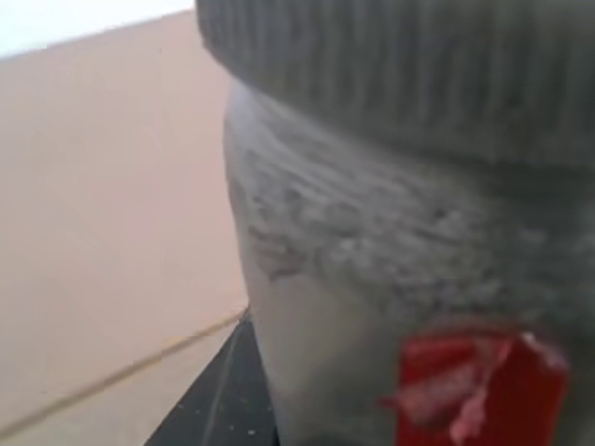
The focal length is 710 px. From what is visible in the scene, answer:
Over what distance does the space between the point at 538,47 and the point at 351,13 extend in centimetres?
1.3

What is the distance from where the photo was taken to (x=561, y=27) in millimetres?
44

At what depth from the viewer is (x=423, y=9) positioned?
0.046m

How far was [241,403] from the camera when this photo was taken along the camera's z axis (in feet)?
0.228

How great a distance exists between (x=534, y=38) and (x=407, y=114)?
1.0 centimetres

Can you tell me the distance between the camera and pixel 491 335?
0.181 feet

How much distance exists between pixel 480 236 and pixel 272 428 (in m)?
0.028

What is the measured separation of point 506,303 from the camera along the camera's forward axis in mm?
55

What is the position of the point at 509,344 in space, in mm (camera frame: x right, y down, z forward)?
(17, 10, 54)

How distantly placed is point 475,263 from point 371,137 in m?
0.013

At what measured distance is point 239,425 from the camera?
0.067 meters

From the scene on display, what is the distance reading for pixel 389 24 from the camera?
0.048 metres

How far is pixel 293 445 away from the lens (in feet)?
0.203

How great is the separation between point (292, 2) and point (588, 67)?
2.1 centimetres

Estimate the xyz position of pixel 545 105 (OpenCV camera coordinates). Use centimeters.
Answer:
(1.7, -0.8, 4.7)

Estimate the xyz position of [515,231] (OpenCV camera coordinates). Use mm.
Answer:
(16, 1, 52)

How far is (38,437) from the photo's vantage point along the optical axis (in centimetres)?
26.9
